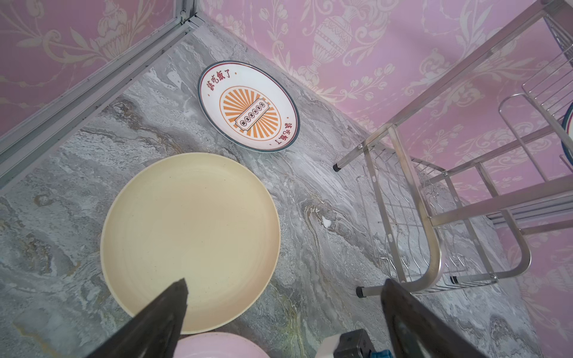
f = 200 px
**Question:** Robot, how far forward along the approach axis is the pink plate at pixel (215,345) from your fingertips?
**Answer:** 5.0 cm.

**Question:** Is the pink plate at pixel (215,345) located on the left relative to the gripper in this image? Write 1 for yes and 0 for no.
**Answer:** 1

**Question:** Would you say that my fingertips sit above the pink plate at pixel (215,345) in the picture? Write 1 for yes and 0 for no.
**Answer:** 1.

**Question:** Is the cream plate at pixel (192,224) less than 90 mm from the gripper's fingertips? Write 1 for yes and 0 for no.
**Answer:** 0

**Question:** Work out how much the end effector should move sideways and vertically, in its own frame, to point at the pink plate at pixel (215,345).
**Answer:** Left 7.1 cm / down 15.4 cm.

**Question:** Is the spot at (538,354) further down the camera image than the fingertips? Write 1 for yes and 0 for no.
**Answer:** 1.

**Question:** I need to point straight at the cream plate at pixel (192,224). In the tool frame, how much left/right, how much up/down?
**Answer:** Left 12.0 cm / down 8.2 cm.

